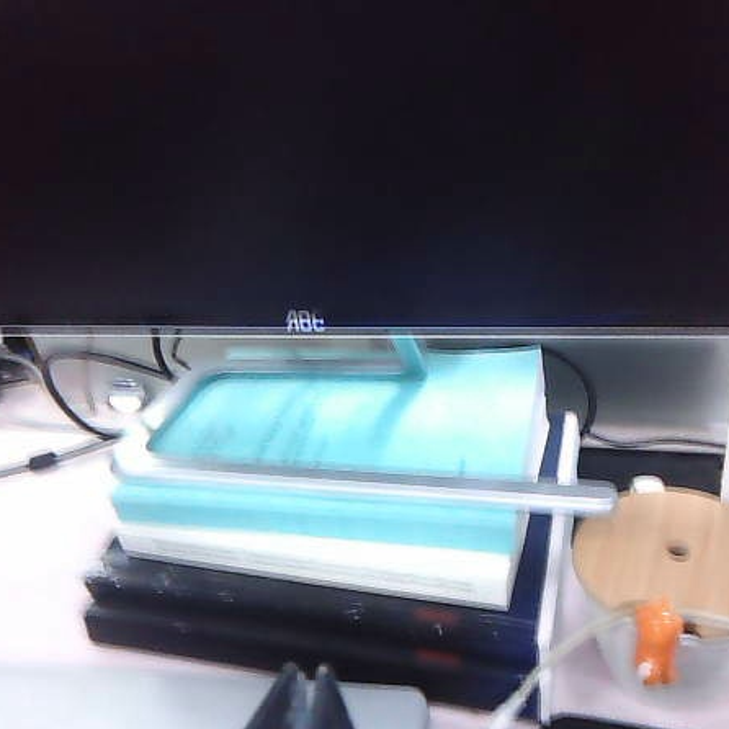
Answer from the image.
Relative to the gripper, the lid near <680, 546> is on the right.
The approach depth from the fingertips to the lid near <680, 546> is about 23.0 centimetres.
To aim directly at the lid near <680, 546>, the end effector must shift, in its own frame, down.
